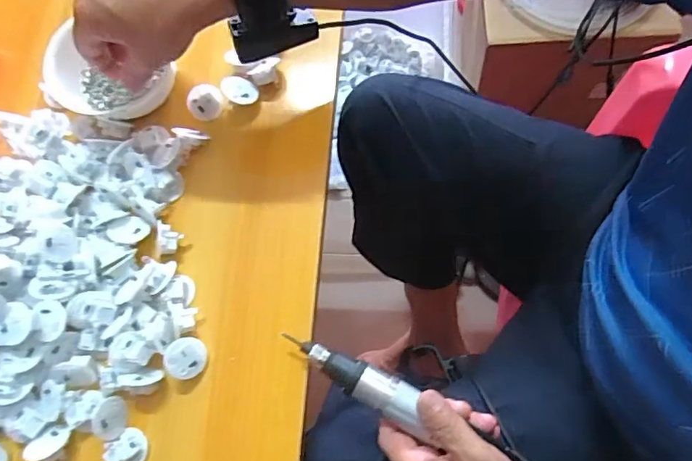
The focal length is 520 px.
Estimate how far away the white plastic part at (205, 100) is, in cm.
49.9
